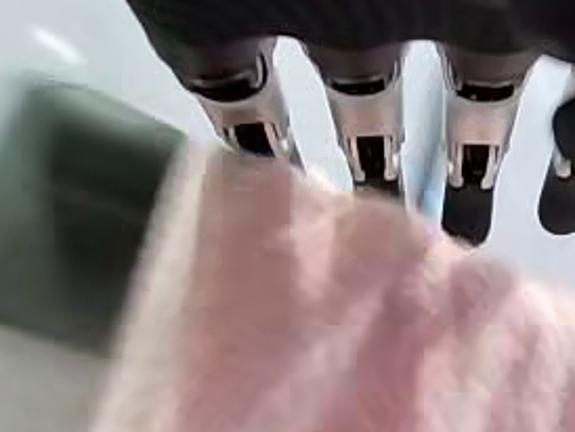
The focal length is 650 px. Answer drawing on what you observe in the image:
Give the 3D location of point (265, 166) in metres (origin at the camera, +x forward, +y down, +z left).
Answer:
(0.179, -0.012, 0.005)

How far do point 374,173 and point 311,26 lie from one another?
9.0 centimetres

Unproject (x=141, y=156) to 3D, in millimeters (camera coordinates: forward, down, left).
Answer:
(230, -17, 44)

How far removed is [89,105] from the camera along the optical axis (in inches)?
9.30

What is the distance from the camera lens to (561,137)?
2.66 inches

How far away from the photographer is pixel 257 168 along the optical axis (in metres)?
0.178

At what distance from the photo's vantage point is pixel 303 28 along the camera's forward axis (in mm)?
100

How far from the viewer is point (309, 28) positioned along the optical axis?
10.0 centimetres

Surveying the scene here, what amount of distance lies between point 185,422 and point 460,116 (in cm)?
9.8

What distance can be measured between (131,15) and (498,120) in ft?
0.515

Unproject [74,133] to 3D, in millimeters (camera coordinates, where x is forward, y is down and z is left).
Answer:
(232, -24, 63)

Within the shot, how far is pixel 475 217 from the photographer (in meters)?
0.197

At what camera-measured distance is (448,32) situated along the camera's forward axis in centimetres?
9.5

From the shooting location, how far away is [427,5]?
0.090 meters

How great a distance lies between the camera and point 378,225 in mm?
183
